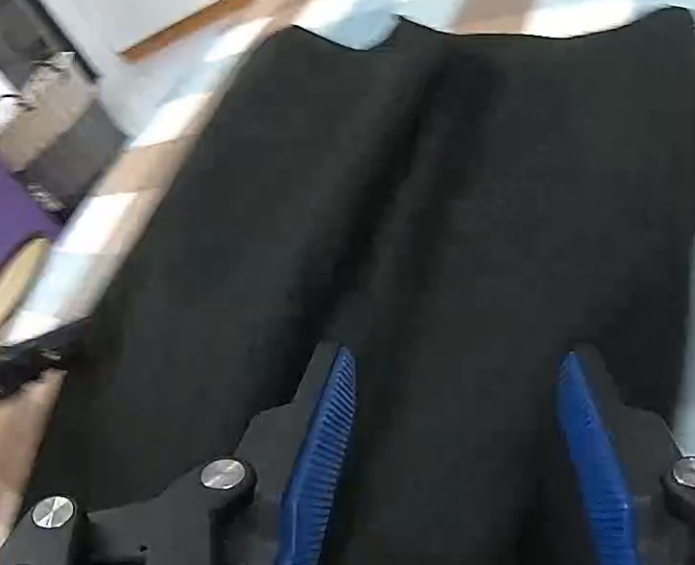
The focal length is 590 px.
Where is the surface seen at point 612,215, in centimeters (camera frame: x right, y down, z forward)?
(9.7, -2.3, 19.8)

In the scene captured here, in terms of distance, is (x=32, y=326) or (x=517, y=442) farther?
(x=32, y=326)

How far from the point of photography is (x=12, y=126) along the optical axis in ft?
5.034

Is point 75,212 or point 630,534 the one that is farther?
point 75,212

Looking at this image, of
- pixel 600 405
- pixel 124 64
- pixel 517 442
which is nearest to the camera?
pixel 600 405

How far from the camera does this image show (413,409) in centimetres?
20.0

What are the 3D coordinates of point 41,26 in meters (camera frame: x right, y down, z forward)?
(-1.899, -1.422, 2.915)

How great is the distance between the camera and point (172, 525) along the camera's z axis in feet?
0.236

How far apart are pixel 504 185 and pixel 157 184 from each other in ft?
1.055

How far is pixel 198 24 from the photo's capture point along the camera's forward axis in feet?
8.996

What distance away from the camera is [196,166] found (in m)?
0.346

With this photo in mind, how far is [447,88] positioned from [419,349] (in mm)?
150

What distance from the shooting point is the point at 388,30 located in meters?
0.415

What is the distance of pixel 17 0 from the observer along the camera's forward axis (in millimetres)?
2783

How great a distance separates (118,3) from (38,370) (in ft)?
10.477

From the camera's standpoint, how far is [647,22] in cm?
25.0

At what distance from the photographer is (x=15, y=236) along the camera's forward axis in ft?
5.161

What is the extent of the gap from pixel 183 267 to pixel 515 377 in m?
0.191

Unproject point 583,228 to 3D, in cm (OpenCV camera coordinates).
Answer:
(8.7, -1.9, 20.3)

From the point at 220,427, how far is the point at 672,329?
172 mm

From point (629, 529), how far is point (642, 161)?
176 millimetres

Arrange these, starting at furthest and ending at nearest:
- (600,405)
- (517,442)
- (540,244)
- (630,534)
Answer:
(540,244) → (517,442) → (600,405) → (630,534)

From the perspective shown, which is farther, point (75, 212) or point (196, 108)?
point (75, 212)
